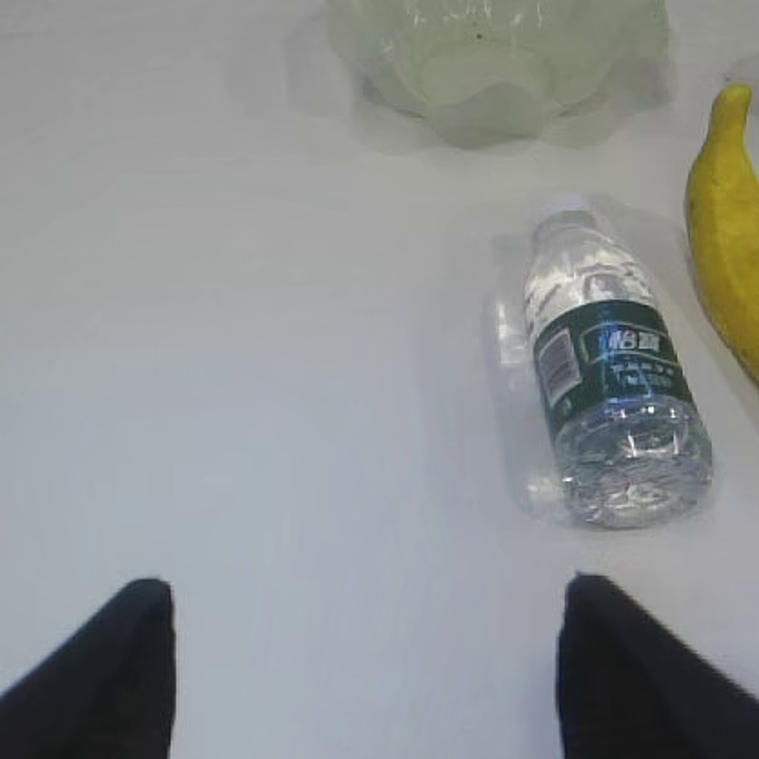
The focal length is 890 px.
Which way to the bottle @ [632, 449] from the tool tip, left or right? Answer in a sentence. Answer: I'd say right.
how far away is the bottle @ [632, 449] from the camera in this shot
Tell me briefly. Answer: Approximately 34.5 centimeters.
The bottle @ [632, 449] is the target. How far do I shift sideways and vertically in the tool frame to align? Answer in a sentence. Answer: It's 10.6 centimeters to the right and 6.7 centimeters down in the gripper's frame.
